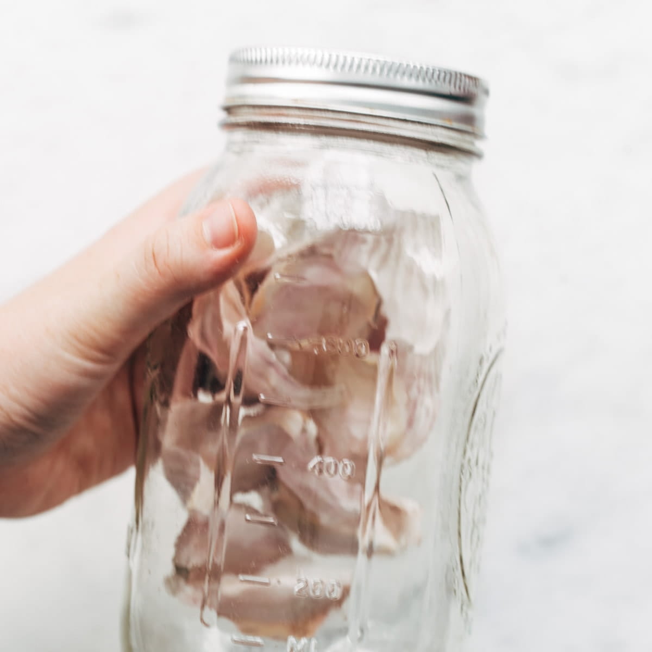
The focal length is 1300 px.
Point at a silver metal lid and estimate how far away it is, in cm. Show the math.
Pixel: (355, 87)
Edge pixels: (229, 71), (486, 100)
Span in the image = sqrt((486 - 229)**2 + (100 - 71)**2) = 259 px
True span ~ 7.1 cm
Distance from the camera = focal length * true span / span in the image = 1300 * 7.1 / 259 = 35.6 cm
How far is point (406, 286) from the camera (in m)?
0.380
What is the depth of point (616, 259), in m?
0.491
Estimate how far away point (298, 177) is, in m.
0.372
